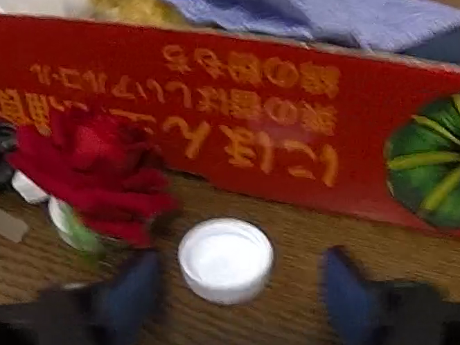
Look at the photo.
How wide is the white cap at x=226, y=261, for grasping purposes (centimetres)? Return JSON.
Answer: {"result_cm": 3.1}
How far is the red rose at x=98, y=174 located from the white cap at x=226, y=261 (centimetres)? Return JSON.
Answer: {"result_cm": 5.0}
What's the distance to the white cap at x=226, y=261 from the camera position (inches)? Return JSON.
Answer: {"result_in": 6.4}
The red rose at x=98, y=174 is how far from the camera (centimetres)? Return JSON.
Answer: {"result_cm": 15.9}
